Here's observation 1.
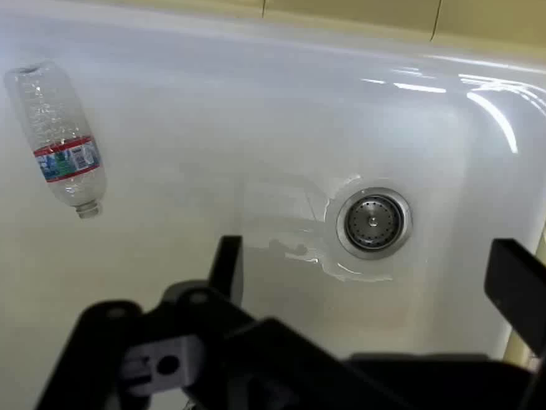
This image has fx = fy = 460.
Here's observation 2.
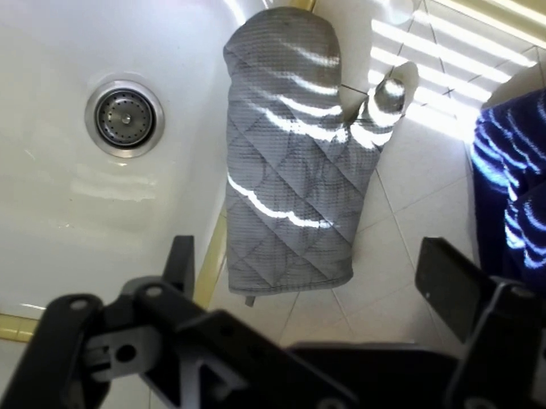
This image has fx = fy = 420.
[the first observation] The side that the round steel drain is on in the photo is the right.
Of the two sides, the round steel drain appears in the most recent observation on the left.
